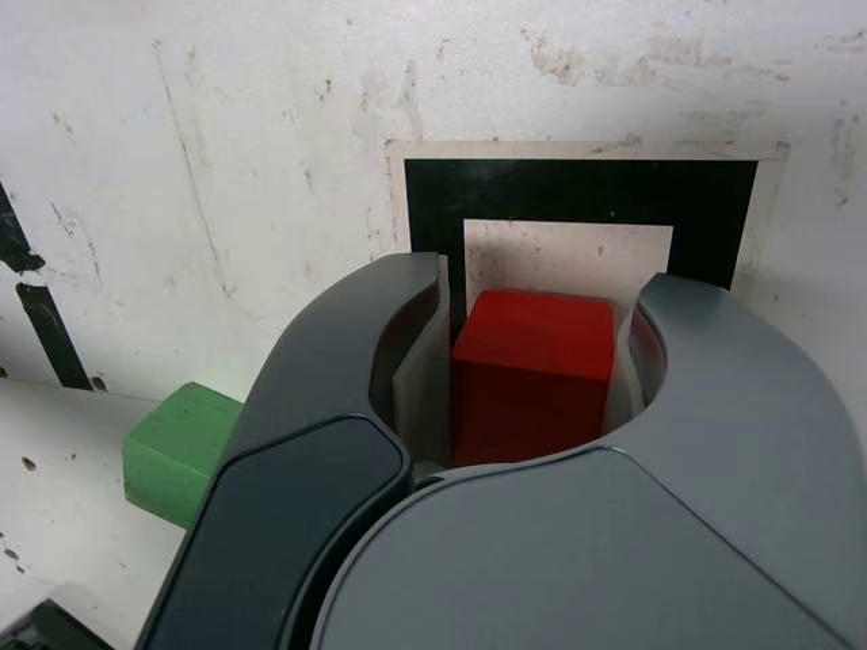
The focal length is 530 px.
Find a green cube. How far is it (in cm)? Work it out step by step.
Position in the image: (183, 451)
Endpoints: (146, 511), (199, 385)
Apparent span = sqrt((199 - 146)^2 + (511 - 385)^2) = 137 px
Real span: about 5.5 cm
Distance = focal length * real span / apparent span = 530 * 5.5 / 137 = 21.3 cm
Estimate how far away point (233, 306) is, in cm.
20.6
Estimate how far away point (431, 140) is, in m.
0.155
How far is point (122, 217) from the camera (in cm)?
20.1
